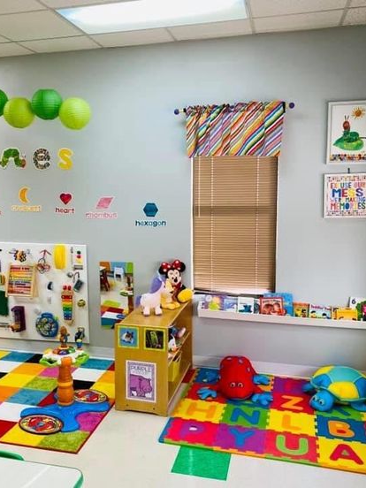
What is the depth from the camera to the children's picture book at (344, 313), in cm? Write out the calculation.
Opposite edges: (332, 313), (357, 314)
Physical size across the line of sight: about 19.8 cm
Size in the image = sqrt((357 - 332)^2 + (314 - 313)^2) = 25 px
Focal length: about 500 px
Depth = focal length * physical size / size in the image = 500 * 19.8 / 25 = 396.0 cm
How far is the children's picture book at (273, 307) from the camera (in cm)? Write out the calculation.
Opposite edges: (259, 306), (283, 306)
Physical size across the line of sight: about 19.7 cm
Size in the image = 283 - 259 = 24 px
Depth = focal length * physical size / size in the image = 500 * 19.7 / 24 = 410.4 cm
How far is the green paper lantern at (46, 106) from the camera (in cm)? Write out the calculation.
Opposite edges: (30, 103), (62, 103)
Physical size across the line of sight: about 23.0 cm
Size in the image = 62 - 30 = 32 px
Depth = focal length * physical size / size in the image = 500 * 23.0 / 32 = 359.4 cm
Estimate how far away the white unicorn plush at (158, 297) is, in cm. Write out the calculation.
Opposite edges: (140, 310), (173, 288)
Physical size across the line of sight: about 29.7 cm
Size in the image = sqrt((173 - 140)^2 + (310 - 288)^2) = 40 px
Depth = focal length * physical size / size in the image = 500 * 29.7 / 40 = 371.2 cm
